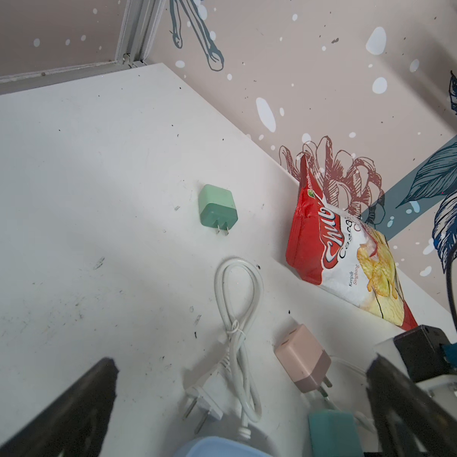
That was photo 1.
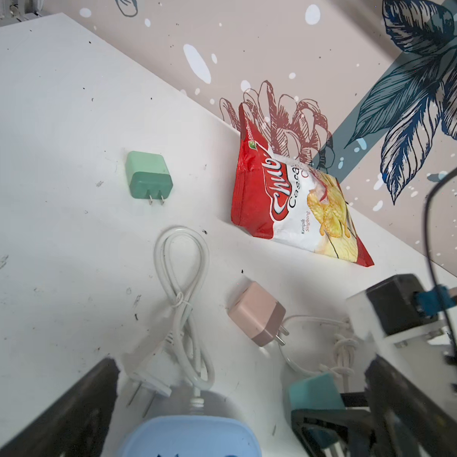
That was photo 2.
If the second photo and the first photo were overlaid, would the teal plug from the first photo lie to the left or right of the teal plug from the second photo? right
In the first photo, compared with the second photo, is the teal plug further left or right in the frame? right
